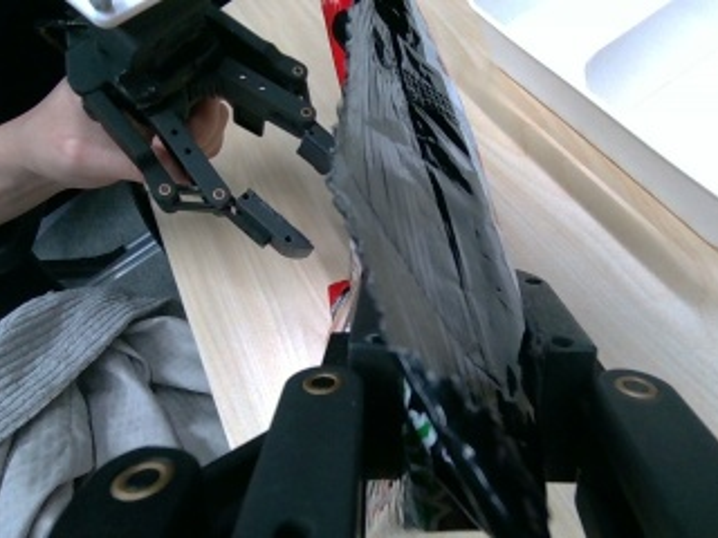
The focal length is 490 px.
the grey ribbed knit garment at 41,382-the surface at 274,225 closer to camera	the surface at 274,225
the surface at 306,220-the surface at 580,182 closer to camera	the surface at 580,182
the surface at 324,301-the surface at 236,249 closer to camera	the surface at 324,301
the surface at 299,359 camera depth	0.29 m
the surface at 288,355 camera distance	0.29 m
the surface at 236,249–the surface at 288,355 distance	0.09 m
